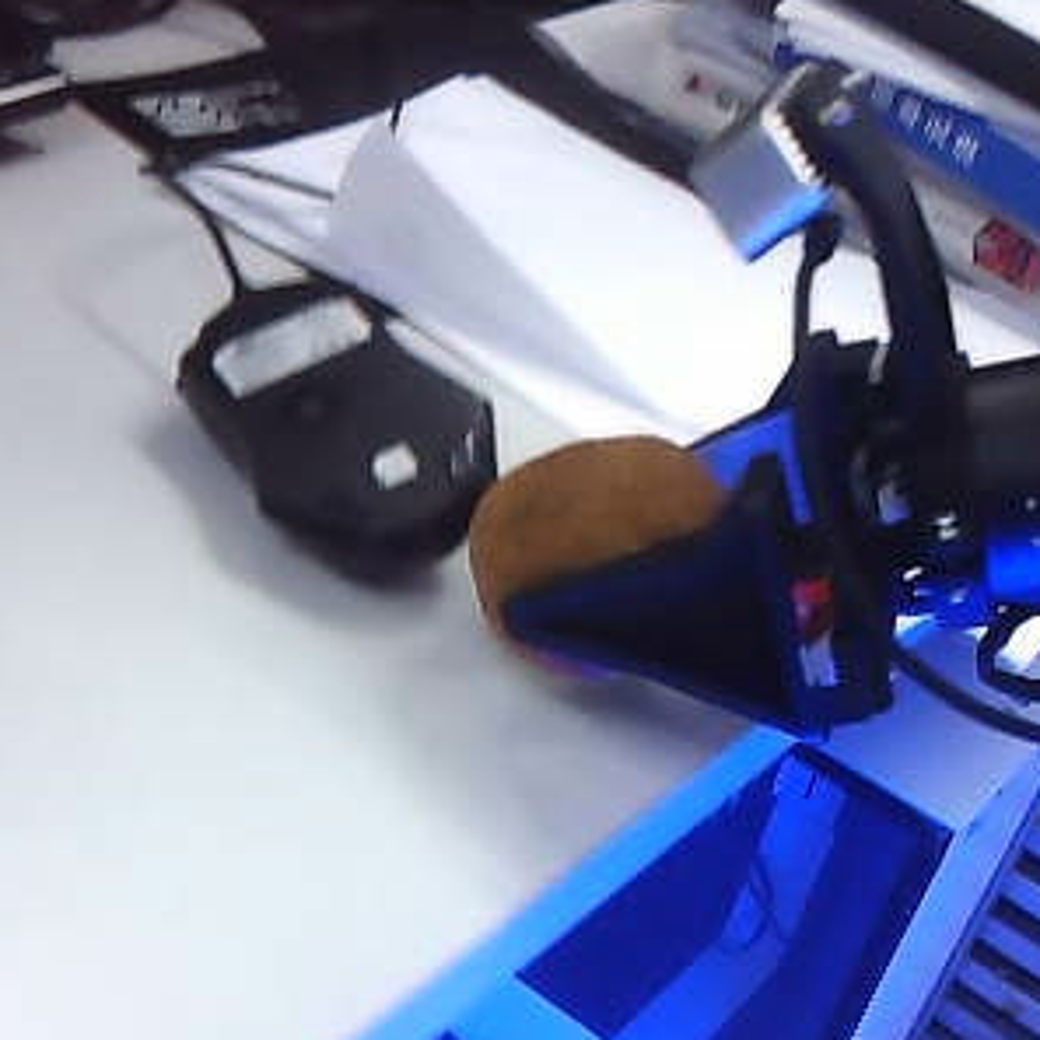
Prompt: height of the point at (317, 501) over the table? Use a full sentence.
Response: Relative to the table, the height of the point at (317, 501) is 2.6 cm.

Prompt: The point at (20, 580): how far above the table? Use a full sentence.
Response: The point at (20, 580) is 0.0 cm above the table.

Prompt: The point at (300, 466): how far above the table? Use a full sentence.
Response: The point at (300, 466) is 2.8 cm above the table.

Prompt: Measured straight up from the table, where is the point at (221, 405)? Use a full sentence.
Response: Measured up from the table, the point at (221, 405) is at 2.6 cm.

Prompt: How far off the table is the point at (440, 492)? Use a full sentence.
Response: Relative to the table, the height of the point at (440, 492) is 3.4 cm.

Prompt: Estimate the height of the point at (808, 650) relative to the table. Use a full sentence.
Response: Measured up from the table, the point at (808, 650) is at 6.0 cm.

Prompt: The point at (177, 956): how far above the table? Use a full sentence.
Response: Relative to the table, the height of the point at (177, 956) is 0.0 cm.

